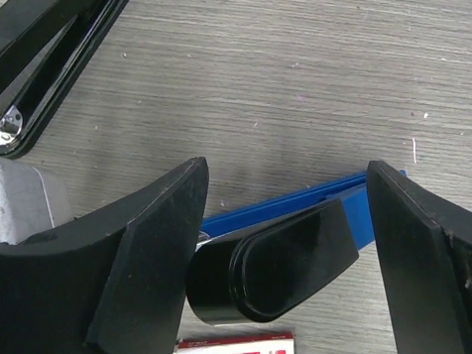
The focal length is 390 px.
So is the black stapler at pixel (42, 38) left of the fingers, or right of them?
Going by the photo, left.
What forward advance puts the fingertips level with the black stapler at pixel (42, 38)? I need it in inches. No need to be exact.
About 4 in along the axis.
